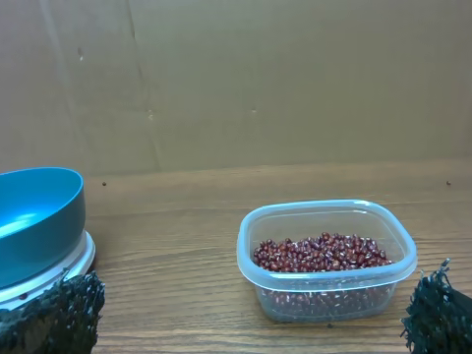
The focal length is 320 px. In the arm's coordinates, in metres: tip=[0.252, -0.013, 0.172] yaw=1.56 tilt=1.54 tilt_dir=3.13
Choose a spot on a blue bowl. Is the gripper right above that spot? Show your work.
Blue bowl: at (17, 210)
Where the gripper would land: below the picture
Gap right in the picture ≈ -0.316 m
Gap up in the picture ≈ 0.267 m
Picture right, in the arm's axes = (cos(yaw), sin(yaw)) = (cos(1.56), sin(1.56)) = (0.011, 1.000)
Picture up, in the arm's axes = (-sin(yaw), cos(yaw)) = (-1.000, 0.011)
Move = gap right * picture right + gap up * picture up = -0.316 * (0.011, 1.000) + 0.267 * (-1.000, 0.011) = (-0.270, -0.313) m
New position = tip + move = (0.252, -0.013) + (-0.270, -0.313) = (-0.018, -0.326) m
Distance to move = sqrt((-0.270)^2 + (-0.313)^2) = 0.413 m
Lined up (within 0.02 m)? 0.413 >= 0.02, so no
